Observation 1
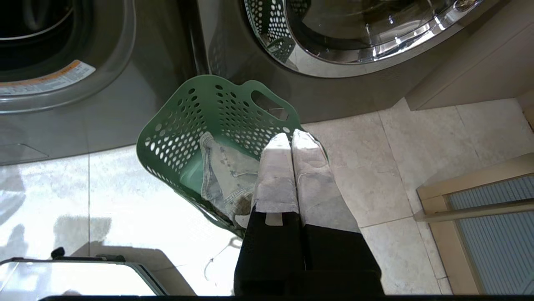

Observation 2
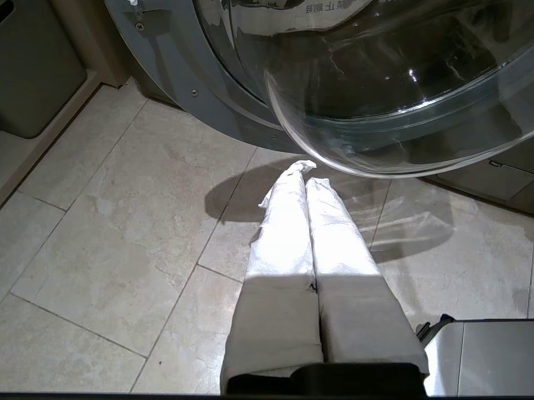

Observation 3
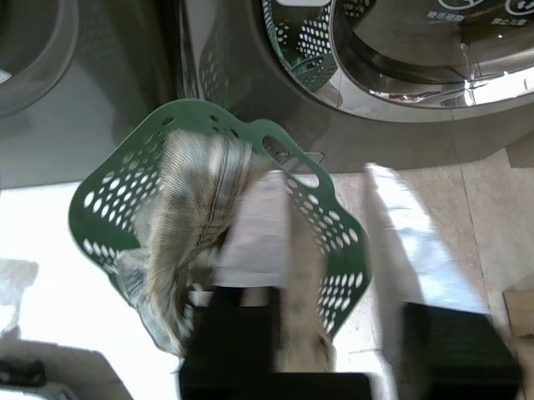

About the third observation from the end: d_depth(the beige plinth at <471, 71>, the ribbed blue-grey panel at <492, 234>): 12.3 centimetres
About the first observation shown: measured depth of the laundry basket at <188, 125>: 72.7 centimetres
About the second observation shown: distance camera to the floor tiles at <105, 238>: 86.0 centimetres
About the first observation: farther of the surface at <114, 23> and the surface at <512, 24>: the surface at <512, 24>
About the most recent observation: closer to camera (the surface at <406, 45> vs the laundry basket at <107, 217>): the surface at <406, 45>
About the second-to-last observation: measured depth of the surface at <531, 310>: 72.9 centimetres
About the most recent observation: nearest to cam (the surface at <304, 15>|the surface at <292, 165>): the surface at <304, 15>
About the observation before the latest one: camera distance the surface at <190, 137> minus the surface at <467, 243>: 18.4 centimetres
